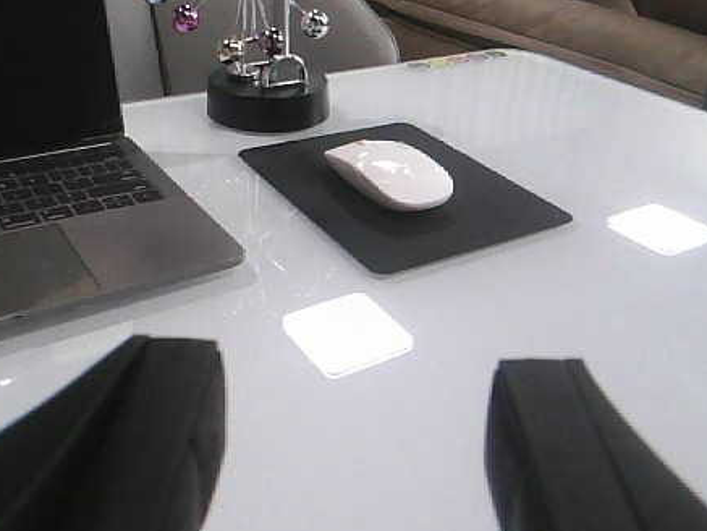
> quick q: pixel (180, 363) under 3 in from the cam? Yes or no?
no
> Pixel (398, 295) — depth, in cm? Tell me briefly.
The z-distance from the camera to pixel (398, 295) is 45 cm.
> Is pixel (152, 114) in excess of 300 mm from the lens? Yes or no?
yes
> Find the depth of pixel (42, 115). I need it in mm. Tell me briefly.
Pixel (42, 115) appears at a camera distance of 572 mm.
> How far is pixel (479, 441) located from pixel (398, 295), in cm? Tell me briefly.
The Euclidean distance from pixel (479, 441) to pixel (398, 295) measures 12 cm.
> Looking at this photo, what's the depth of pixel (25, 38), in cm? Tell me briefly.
The depth of pixel (25, 38) is 55 cm.
